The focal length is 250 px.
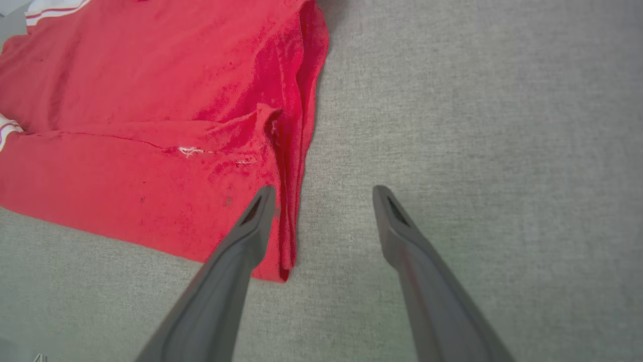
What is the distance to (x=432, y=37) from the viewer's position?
0.505 ft

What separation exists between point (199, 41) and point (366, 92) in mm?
151

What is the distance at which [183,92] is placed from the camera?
188mm

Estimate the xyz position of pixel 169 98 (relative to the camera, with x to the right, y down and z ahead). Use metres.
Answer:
(-0.119, -0.063, 0.190)

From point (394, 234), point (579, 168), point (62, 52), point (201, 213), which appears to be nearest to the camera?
point (394, 234)

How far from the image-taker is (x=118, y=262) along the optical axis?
0.586 feet

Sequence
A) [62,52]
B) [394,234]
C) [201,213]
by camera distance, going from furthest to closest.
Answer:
[62,52] > [201,213] > [394,234]

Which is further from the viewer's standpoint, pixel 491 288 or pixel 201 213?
pixel 201 213

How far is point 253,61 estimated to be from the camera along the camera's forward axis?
0.154 metres

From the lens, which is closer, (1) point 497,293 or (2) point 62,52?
(1) point 497,293

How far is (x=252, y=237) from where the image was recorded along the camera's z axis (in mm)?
78

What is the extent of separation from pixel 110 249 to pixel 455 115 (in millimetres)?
259

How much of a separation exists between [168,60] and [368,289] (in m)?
0.235

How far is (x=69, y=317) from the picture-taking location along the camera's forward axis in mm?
185

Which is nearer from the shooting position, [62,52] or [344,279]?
[344,279]

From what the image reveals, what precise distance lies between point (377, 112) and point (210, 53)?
142 millimetres

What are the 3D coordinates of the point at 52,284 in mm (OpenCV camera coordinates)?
(-226, 90, 193)

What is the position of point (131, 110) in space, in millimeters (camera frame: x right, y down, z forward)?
(-156, -56, 198)

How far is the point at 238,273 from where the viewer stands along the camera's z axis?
0.069 m

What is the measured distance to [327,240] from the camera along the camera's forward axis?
143mm

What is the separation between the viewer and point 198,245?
0.158 metres

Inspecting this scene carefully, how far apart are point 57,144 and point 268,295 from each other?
24.4 centimetres

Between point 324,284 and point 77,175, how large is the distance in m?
0.224
